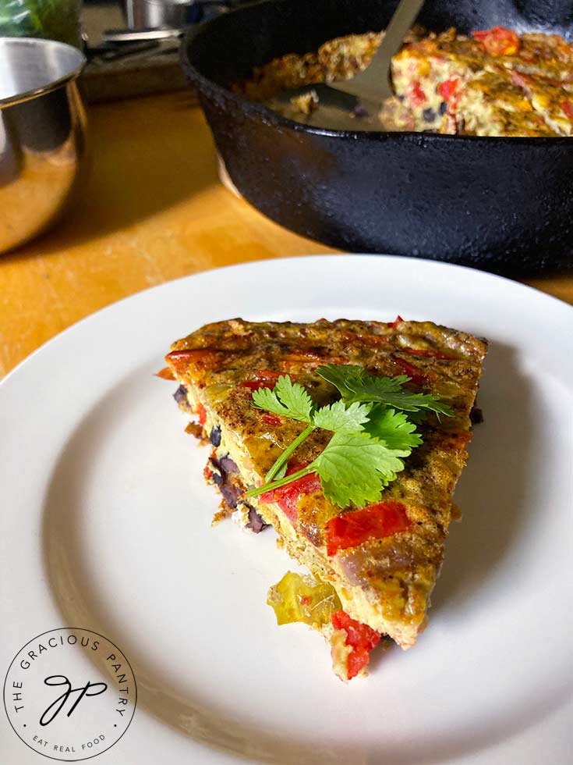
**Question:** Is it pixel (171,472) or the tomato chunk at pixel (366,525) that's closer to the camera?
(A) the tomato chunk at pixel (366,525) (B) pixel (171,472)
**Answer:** A

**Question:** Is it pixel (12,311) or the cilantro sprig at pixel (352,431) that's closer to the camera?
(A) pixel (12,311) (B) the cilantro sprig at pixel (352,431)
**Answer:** B

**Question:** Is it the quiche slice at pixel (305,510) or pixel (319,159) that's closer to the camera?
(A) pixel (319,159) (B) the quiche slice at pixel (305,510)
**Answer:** B

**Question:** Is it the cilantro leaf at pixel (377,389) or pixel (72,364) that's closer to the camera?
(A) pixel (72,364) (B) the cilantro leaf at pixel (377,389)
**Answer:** B

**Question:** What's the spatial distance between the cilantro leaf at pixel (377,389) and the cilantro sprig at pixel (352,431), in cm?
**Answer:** 2.0 centimetres

